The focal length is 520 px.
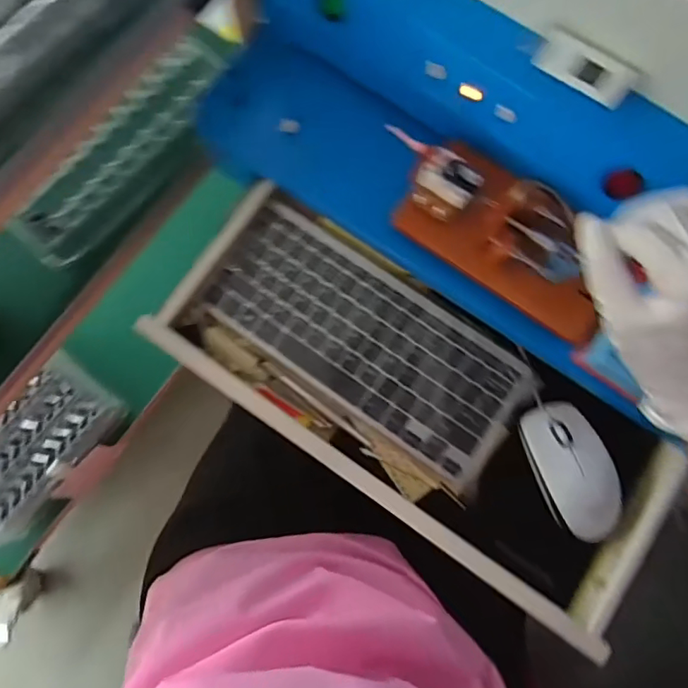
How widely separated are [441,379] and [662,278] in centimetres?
20.8

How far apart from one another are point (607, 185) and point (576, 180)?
0.79 inches

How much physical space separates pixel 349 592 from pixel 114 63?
16.06 inches

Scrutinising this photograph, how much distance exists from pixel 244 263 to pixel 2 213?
188 millimetres

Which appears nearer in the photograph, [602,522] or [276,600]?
[276,600]

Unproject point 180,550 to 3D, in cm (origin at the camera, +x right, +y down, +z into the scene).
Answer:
(-14.8, 18.5, 48.4)

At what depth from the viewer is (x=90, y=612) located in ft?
3.154

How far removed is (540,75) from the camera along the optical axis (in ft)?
1.124

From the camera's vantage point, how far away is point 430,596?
43.2cm

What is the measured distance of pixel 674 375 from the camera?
29.0 centimetres

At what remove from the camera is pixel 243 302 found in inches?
18.14

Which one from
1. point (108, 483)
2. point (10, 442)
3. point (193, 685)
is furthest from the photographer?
point (108, 483)

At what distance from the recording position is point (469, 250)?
39.0 centimetres

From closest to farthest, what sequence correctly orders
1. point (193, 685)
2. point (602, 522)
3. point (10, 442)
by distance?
1. point (193, 685)
2. point (602, 522)
3. point (10, 442)

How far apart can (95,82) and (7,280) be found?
230 millimetres

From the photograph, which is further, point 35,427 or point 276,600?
point 35,427

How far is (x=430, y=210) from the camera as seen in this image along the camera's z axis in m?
0.388

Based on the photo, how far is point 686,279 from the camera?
264 mm

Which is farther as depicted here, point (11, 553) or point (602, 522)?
point (11, 553)

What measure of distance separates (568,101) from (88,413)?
75.0cm

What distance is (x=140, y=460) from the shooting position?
39.11 inches

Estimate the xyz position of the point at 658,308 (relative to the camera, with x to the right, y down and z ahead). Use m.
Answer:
(0.166, -0.020, 0.278)

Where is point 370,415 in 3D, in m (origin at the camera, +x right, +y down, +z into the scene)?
(0.023, 0.060, 0.454)
